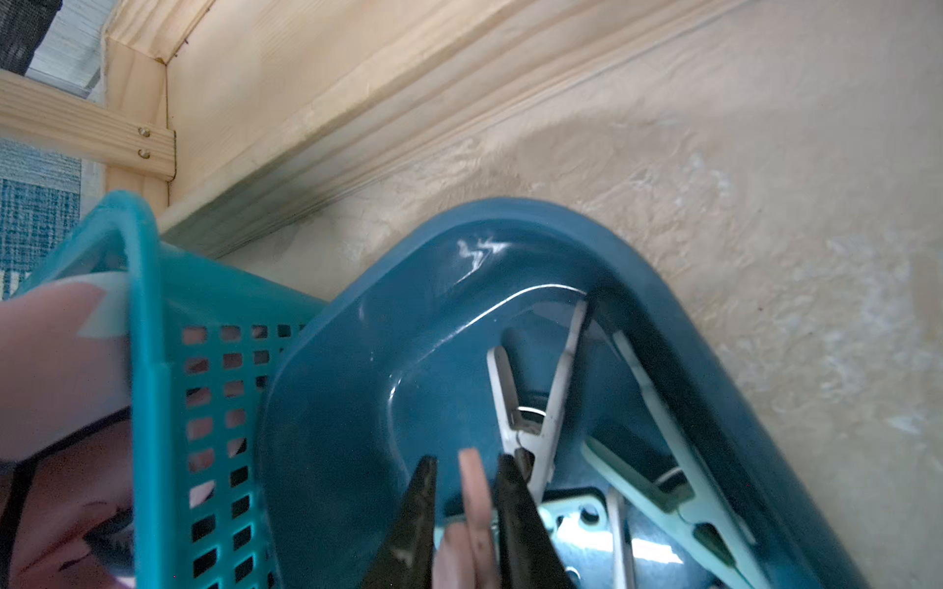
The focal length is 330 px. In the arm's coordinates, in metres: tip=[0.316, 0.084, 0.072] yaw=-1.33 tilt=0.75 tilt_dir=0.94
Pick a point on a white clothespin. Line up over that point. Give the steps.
White clothespin: pixel (536, 408)
Where the gripper would land: (473, 477)
Error right in the image ≈ 0.000 m
Error up in the image ≈ 0.008 m
Image right, in the arm's axes = (cos(yaw), sin(yaw)) = (cos(-1.33), sin(-1.33)) = (0.238, -0.971)
Image up, in the arm's axes = (-sin(yaw), cos(yaw)) = (0.971, 0.238)
Move = error right * image right + error up * image up = 0.000 * (0.238, -0.971) + 0.008 * (0.971, 0.238) = (0.008, 0.002) m
New position = tip + move = (0.316, 0.084) + (0.008, 0.002) = (0.324, 0.086) m
Length of the move = sqrt(0.008^2 + 0.002^2) = 0.008 m
Lined up to begin with (within 0.02 m)? 0.008 < 0.02, so yes
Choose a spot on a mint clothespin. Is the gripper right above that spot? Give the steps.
Mint clothespin: pixel (700, 506)
Where the gripper would land: (473, 477)
Error right in the image ≈ 0.057 m
Error up in the image ≈ -0.011 m
Image right, in the arm's axes = (cos(yaw), sin(yaw)) = (cos(-1.33), sin(-1.33)) = (0.238, -0.971)
Image up, in the arm's axes = (-sin(yaw), cos(yaw)) = (0.971, 0.238)
Move = error right * image right + error up * image up = 0.057 * (0.238, -0.971) + (-0.011) * (0.971, 0.238) = (0.003, -0.058) m
New position = tip + move = (0.316, 0.084) + (0.003, -0.058) = (0.319, 0.026) m
Length of the move = sqrt(0.003^2 + (-0.058)^2) = 0.058 m
Lined up (within 0.02 m)? 0.058 >= 0.02, so no
